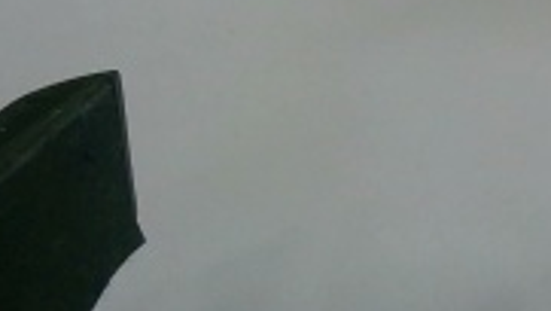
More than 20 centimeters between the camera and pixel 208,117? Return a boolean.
true
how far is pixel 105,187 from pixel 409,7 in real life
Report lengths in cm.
22.2
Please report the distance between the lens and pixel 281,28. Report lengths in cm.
28.0
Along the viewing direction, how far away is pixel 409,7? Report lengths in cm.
28.2
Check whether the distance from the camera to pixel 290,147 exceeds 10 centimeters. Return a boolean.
true
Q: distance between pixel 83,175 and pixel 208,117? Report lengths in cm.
16.9
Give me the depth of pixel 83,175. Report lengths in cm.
8.2
